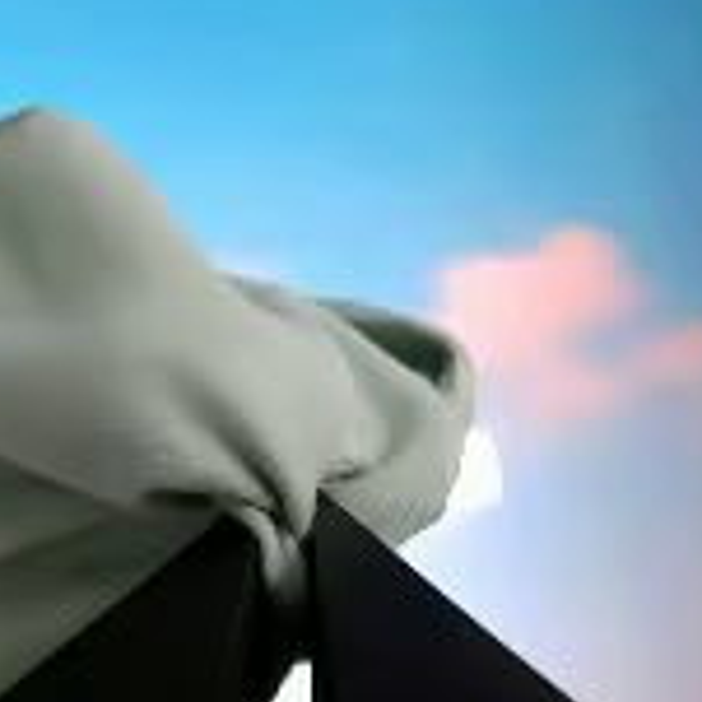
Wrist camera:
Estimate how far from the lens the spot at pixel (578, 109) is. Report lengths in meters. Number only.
0.551
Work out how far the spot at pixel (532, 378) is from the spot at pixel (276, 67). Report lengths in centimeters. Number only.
17.6
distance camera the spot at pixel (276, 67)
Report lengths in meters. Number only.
0.492
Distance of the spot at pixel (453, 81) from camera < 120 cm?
yes
